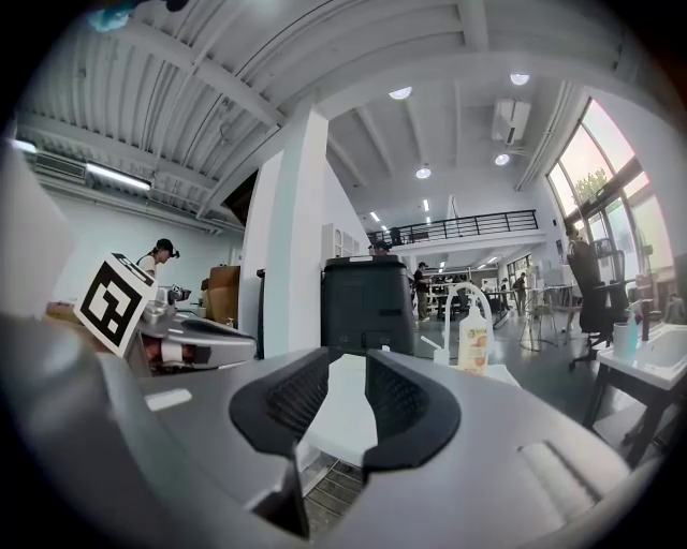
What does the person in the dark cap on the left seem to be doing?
Handling some handheld equipment
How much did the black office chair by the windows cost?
Can't tell from the photo
Please compute the straight-line distance between the point at x=298, y=206 and the spot at pixel x=472, y=337. Measure in cm. Just the number.
97
Checking: how far is the point at x=373, y=197 from my camera right now in cm? Just the number.
588
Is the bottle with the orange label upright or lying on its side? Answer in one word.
Upright
